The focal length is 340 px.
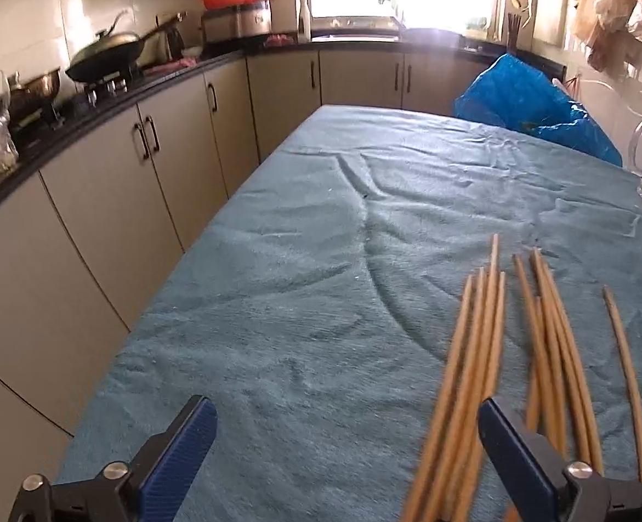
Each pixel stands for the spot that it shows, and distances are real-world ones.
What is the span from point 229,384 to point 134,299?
97.1cm

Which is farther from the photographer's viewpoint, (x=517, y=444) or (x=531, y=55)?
(x=531, y=55)

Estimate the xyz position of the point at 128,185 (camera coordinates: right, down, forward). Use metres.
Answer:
(-0.584, -0.244, 0.888)

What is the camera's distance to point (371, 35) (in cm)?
152.7

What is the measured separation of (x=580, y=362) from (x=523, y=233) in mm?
145

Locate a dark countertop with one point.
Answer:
[220,61]

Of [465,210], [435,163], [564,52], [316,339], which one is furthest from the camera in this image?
[564,52]

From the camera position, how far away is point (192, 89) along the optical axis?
1.081 m

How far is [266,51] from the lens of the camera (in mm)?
1353

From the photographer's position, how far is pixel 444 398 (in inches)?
6.44

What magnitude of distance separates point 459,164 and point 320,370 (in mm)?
329

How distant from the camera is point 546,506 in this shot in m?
0.048

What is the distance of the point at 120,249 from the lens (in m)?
0.890

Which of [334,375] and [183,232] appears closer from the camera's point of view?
[334,375]

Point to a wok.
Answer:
(104, 52)

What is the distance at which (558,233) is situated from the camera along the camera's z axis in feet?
0.929

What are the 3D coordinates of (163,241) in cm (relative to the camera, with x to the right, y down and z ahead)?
(-55.7, -8.1, 110.4)

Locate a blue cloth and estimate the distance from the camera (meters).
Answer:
[295,321], 0.216 meters

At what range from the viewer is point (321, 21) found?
1.714 metres

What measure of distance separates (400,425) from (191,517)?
0.122 m
